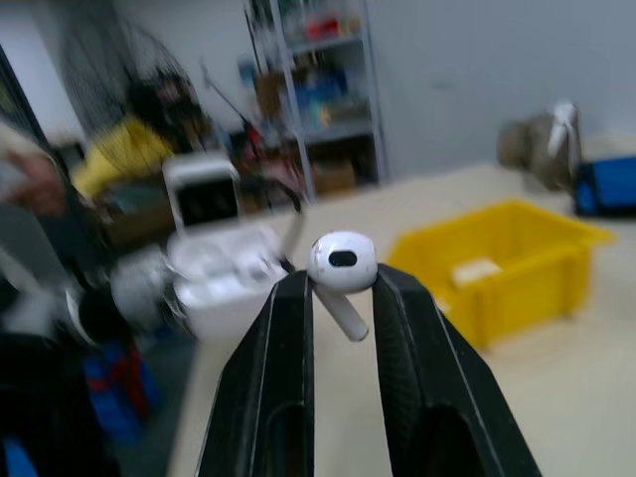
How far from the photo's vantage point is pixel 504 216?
16.92 inches

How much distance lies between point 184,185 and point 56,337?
19.8 cm

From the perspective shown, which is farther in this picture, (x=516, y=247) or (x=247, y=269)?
(x=516, y=247)

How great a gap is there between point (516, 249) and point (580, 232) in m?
0.088

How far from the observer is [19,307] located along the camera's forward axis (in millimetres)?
333

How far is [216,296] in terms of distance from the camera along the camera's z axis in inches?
7.33

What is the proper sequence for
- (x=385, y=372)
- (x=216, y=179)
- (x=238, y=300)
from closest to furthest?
(x=385, y=372) → (x=238, y=300) → (x=216, y=179)

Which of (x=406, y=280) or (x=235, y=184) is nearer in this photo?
(x=406, y=280)

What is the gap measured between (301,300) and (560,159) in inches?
27.06

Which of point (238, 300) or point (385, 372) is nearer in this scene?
point (385, 372)

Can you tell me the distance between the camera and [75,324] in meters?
0.335

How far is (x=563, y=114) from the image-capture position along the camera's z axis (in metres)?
0.625

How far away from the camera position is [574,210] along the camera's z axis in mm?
533

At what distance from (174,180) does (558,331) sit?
0.338m

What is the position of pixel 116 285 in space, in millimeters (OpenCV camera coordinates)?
(-174, 44, 340)

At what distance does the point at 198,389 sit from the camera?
37.3 cm

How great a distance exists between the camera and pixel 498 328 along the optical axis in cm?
33.5

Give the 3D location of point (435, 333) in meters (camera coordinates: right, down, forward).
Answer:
(0.021, 0.017, 0.069)

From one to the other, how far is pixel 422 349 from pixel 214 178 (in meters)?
0.215

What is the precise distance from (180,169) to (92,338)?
193 mm

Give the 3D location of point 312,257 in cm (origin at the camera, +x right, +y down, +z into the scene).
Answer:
(-0.1, 0.6, 9.8)

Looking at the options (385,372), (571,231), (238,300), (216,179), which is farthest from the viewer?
(571,231)

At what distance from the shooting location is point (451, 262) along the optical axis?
1.407 feet
